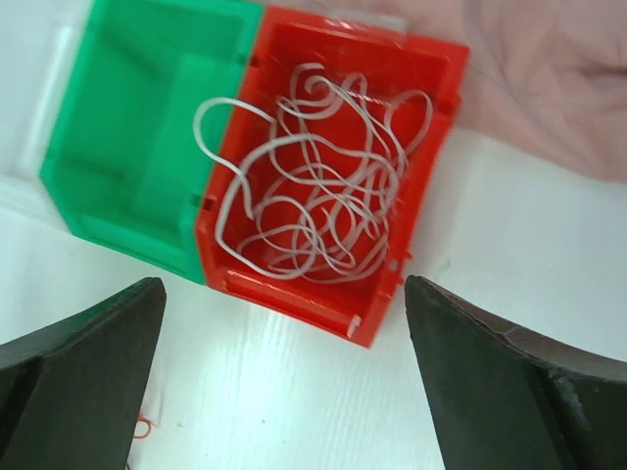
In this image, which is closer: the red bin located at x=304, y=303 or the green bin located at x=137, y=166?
the red bin
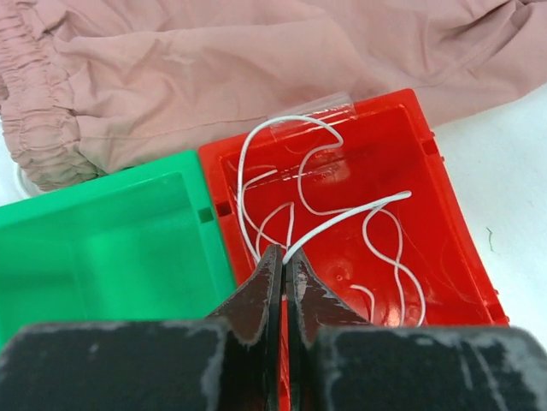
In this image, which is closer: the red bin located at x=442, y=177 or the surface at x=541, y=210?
the red bin located at x=442, y=177
